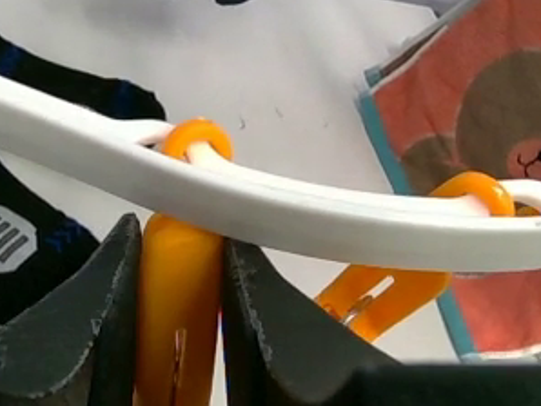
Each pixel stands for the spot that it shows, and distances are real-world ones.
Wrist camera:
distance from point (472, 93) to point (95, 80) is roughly 294 millimetres
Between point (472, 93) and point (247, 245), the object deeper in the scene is point (472, 93).
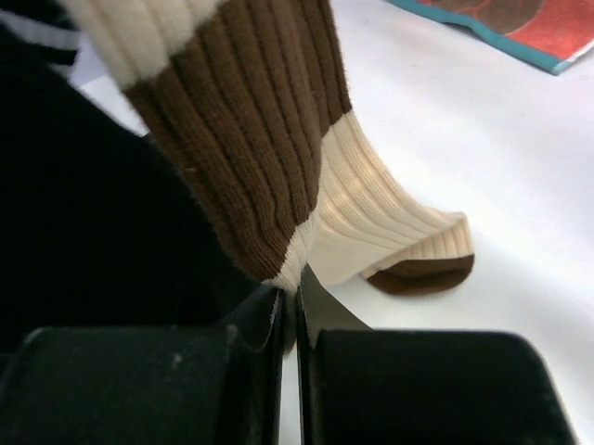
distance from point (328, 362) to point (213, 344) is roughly 11 millimetres
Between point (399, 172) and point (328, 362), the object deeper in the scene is point (399, 172).
